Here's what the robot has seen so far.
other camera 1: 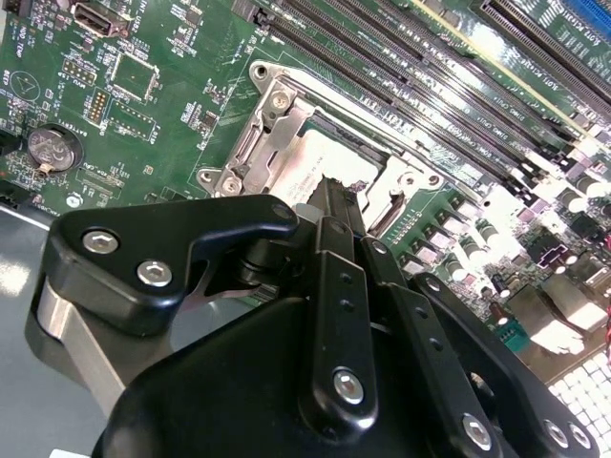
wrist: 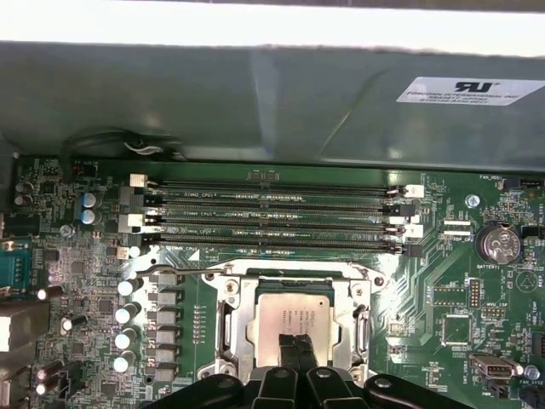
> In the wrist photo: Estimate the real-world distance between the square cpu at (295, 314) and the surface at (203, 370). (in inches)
2.4 inches.
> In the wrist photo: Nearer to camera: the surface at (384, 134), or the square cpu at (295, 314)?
The surface at (384, 134).
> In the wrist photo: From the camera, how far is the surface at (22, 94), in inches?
3.9 inches.
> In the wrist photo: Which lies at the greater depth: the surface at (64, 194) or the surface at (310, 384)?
The surface at (64, 194).
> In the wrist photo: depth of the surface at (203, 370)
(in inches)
7.3 inches.
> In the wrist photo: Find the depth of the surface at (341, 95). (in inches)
3.6 inches.
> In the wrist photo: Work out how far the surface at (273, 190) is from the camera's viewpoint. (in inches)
7.4 inches.
